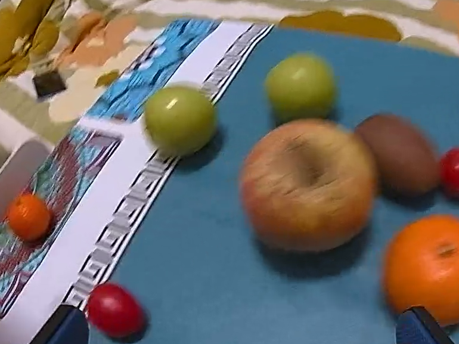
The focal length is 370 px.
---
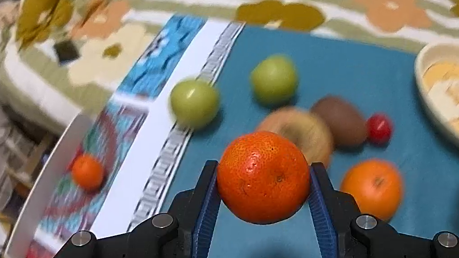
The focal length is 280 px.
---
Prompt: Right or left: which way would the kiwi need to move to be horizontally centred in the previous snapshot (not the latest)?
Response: left

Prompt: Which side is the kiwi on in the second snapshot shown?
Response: right

